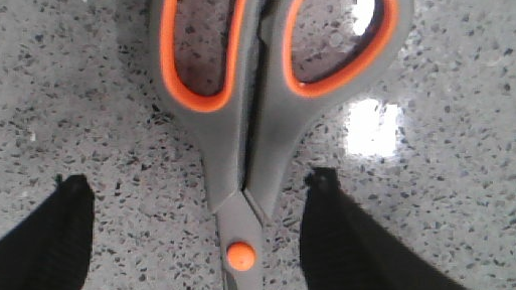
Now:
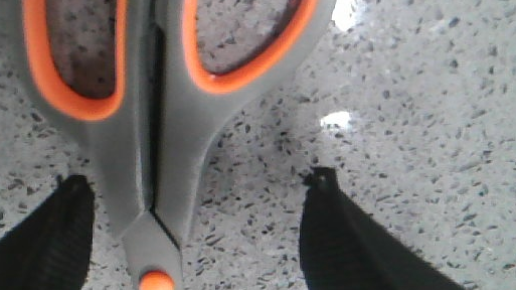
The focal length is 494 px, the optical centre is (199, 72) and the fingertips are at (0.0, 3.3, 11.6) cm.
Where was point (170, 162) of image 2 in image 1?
[261, 152]
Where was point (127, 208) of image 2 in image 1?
[222, 187]
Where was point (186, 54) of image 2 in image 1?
[284, 64]
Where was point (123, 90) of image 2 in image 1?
[231, 88]
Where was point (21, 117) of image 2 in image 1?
[144, 107]
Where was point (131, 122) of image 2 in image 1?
[234, 115]
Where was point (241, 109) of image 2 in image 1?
[322, 113]
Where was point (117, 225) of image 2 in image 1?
[212, 201]
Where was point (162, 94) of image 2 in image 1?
[261, 94]
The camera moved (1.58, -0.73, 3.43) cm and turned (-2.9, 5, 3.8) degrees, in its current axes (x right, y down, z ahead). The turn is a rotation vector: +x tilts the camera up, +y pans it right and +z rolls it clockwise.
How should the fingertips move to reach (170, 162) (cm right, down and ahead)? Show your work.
Same point in image 1: (261, 152)
Lens distortion: small
Corrected for the turn = (261, 152) rotated by (2.9, -5, -3.8) degrees = (222, 123)
Shift in x = 222 - 170 = 52 px
Pixels from centre = 222 - 199 = 23 px
Depth = (focal length * move right - pixels from centre * move ahead) / shift = (494 * 1.58 - 23 * 3.43) / 52 = (780.52 - 78.89) / 52 = 701.63 / 52 = 13.5 cm
Right of the camera = (x - centre x) * depth / focal length = (170 - 199) * 13.5 / 494 = -0.8 cm
Down from the camera = (y - centre y) * depth / focal length = (162 - 72) * 13.5 / 494 = 2.5 cm
From the fingertips = (right, down, depth) - fingertips = (-0.8, 2.5, 13.5) - (0.0, 3.3, 11.6) = (-0.8, -0.8, 1.9) cm
Is that point where the fingertips would close? no
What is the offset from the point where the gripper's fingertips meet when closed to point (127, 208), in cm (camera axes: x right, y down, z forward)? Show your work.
Same point in image 1: (222, 187)
Lens distortion: small
Corrected for the turn = (222, 187) rotated by (2.9, -5, -3.8) degrees = (186, 161)
Shift in x = 186 - 127 = 59 px
Pixels from centre = 186 - 199 = -13 px
Depth = (focal length * move right - pixels from centre * move ahead) / shift = (494 * 1.58 - (-13) * 3.43) / 59 = (780.52 - (-44.59)) / 59 = 825.11 / 59 = 14.0 cm
Right of the camera = (x - centre x) * depth / focal length = (127 - 199) * 14.0 / 494 = -2.0 cm
Down from the camera = (y - centre y) * depth / focal length = (208 - 72) * 14.0 / 494 = 3.9 cm
From the fingertips = (right, down, depth) - fingertips = (-2.0, 3.9, 14.0) - (0.0, 3.3, 11.6) = (-2.0, 0.6, 2.4) cm
Is that point where the fingertips would close? no
